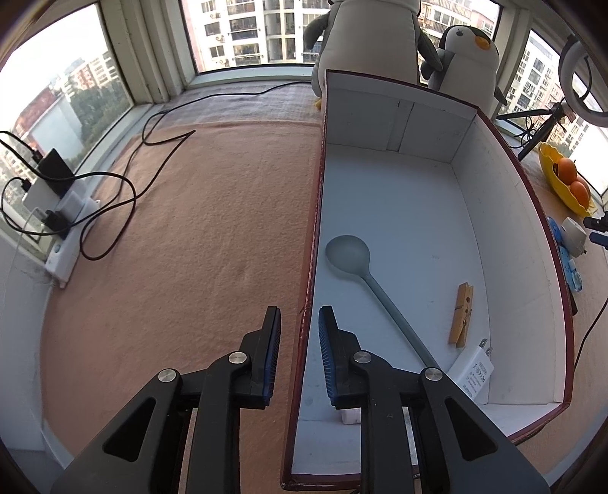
spatial distance the surface at (x=288, y=285) to the surface at (x=263, y=190) - 109 mm
spatial distance the surface at (x=116, y=184) to the surface at (x=174, y=141) - 112 mm
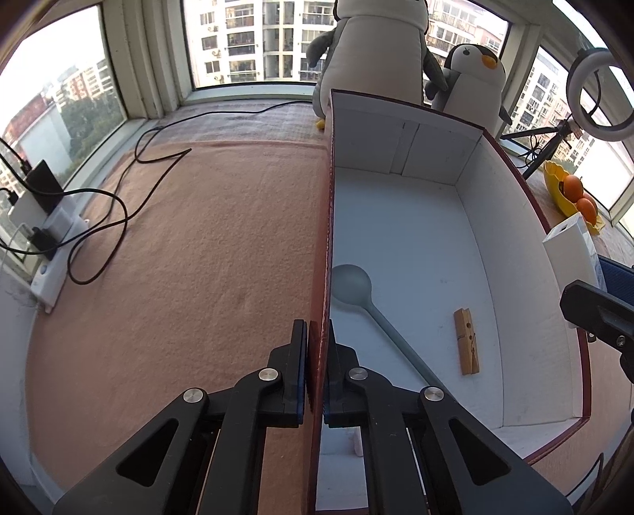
spatial distance the surface at (x=186, y=216) to the surface at (x=422, y=321) - 254 mm
spatial distance the surface at (x=431, y=331) to the surface at (x=433, y=421) - 148 mm
